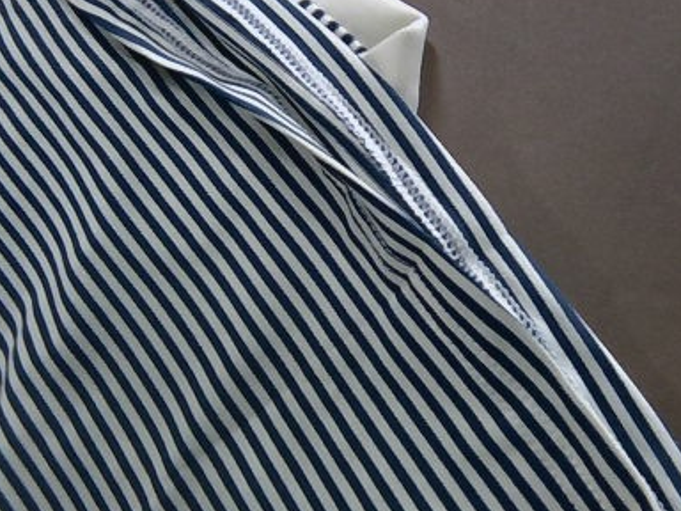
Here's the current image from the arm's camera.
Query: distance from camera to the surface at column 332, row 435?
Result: 23.9cm.
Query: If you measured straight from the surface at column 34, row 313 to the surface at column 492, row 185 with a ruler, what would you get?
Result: 15.7cm.
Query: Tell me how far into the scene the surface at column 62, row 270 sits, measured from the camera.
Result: 27.7cm.
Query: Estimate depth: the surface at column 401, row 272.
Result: 24.1cm.
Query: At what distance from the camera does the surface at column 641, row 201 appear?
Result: 23.6cm.
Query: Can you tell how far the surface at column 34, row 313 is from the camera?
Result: 27.8cm.
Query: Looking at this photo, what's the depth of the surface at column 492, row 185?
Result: 24.9cm.
